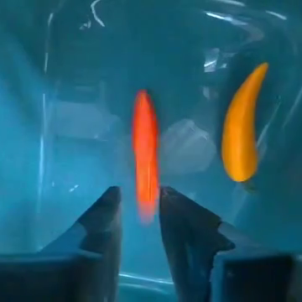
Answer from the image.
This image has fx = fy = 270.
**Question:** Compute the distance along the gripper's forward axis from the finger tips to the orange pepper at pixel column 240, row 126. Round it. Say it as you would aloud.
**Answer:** Two centimetres.

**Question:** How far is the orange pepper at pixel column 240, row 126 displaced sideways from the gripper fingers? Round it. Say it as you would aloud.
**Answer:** Four centimetres right.

